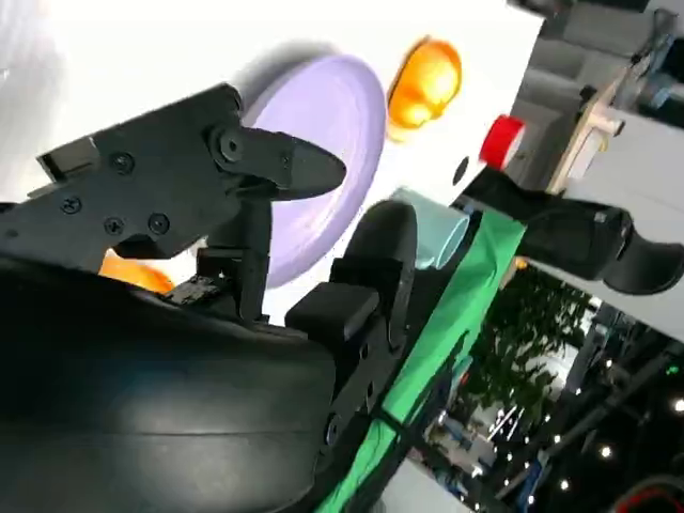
**Along the viewing direction, how far away is the plate @ (322, 118) (m)?**
0.329 m

**Range to the spot at (585, 162) (m)?**
1.863 m

**How far does the camera sit from the spot at (586, 276) (m)?**
1.381 m

**How far does the spot at (501, 152) lie from the point of view of this shot (m)?**
0.768 m

